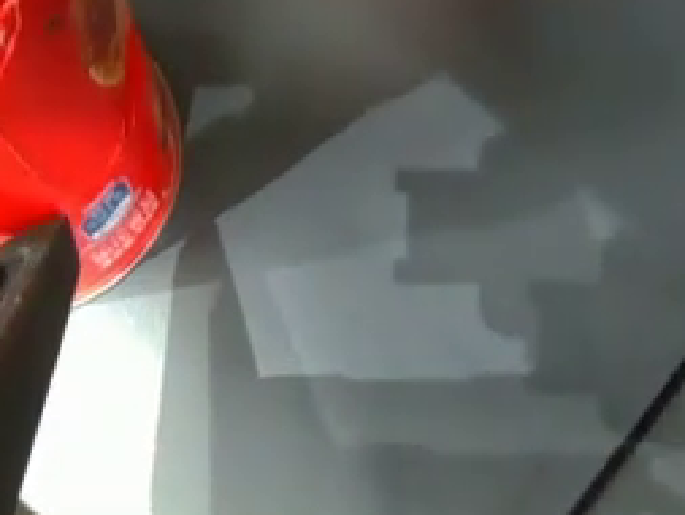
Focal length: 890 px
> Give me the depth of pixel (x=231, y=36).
Depth: 0.201 metres.
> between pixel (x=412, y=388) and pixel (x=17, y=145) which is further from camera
Pixel (x=412, y=388) is deeper.
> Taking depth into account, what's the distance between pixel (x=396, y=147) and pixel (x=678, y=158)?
Just about 0.066 metres.
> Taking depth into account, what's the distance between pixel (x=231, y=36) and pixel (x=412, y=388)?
About 0.088 metres, straight-line.
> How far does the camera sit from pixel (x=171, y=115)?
Estimated at 0.176 metres.
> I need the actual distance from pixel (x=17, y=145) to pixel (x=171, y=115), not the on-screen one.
Roughly 0.068 metres.
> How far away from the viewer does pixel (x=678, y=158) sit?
Somewhere near 0.206 metres.
